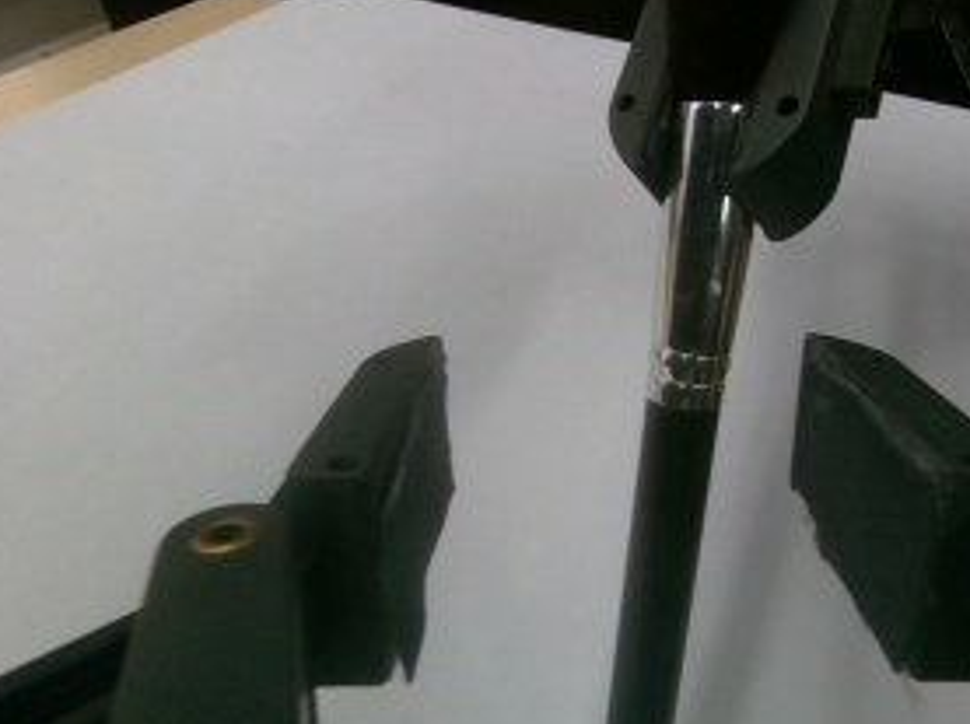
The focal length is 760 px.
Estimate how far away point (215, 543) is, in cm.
6.6
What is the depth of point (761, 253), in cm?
32.4
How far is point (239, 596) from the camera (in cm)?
6.0
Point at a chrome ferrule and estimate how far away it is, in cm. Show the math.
Pixel: (705, 246)
Endpoints: (690, 406), (720, 103)
Size in the image = sqrt((720 - 690)^2 + (406 - 103)^2) = 304 px
True size ≈ 4.5 cm
Distance from the camera = focal length * true size / size in the image = 760 * 4.5 / 304 = 11.2 cm
